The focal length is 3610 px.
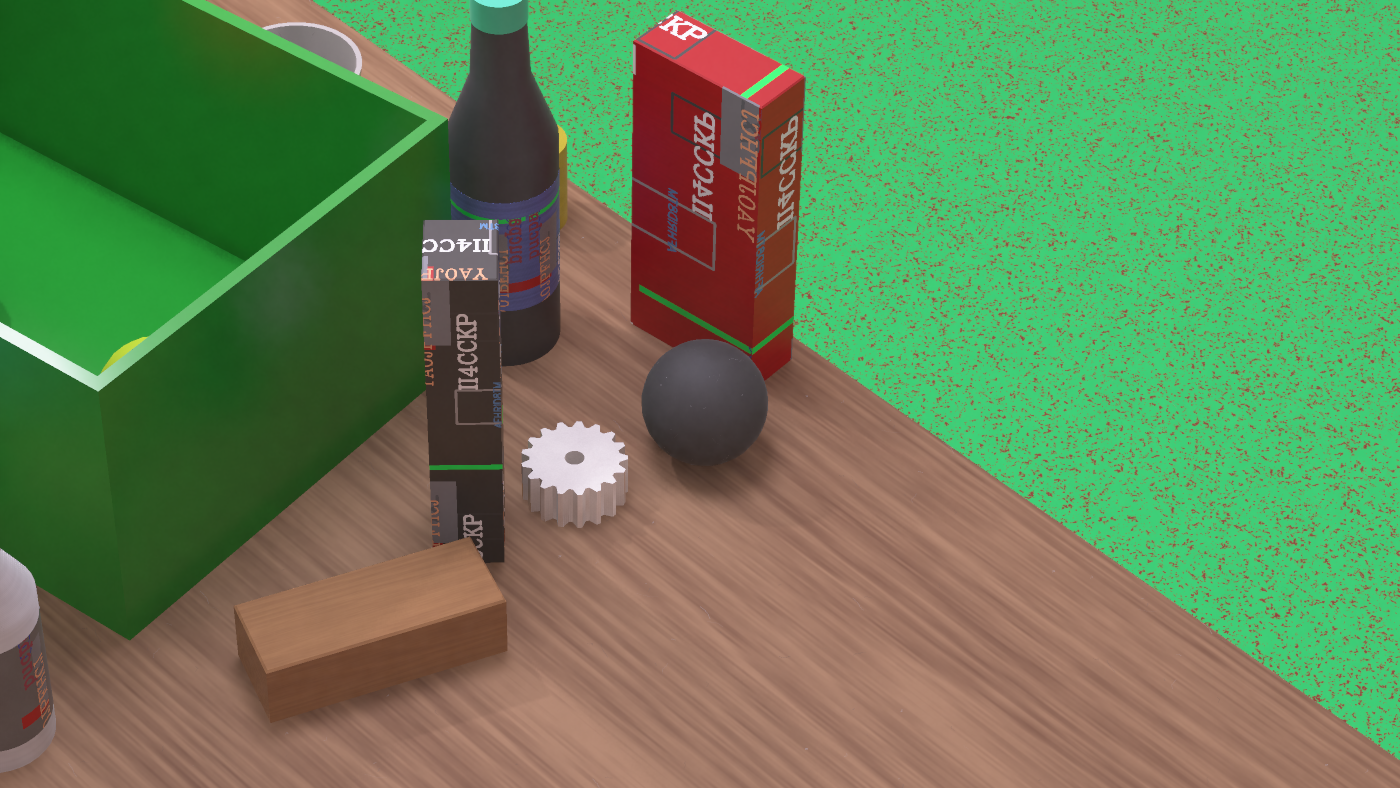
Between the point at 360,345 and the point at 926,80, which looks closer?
the point at 360,345

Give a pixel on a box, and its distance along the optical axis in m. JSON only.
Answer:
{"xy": [464, 383], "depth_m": 1.769}

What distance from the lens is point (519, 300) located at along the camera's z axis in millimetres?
1935

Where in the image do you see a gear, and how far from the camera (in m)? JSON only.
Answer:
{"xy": [574, 474], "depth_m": 1.870}

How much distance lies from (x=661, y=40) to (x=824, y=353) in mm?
1306

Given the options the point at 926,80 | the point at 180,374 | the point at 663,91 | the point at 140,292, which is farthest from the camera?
the point at 926,80

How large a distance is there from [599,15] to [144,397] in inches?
71.78

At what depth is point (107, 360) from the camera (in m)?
1.958

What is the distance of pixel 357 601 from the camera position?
178.1 centimetres

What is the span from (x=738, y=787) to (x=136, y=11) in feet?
1.810

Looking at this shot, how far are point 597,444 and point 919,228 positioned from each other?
142.6cm

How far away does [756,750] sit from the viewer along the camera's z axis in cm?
176.4

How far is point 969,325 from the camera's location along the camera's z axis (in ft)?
10.443

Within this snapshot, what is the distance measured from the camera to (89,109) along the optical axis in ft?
6.666

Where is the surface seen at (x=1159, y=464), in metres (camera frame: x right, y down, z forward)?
(0.389, 0.060, 3.057)

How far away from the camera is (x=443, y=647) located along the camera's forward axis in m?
1.787

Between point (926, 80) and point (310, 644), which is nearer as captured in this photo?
point (310, 644)

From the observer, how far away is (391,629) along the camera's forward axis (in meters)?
1.768

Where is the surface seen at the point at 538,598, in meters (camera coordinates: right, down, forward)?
(-0.082, 0.104, 1.837)
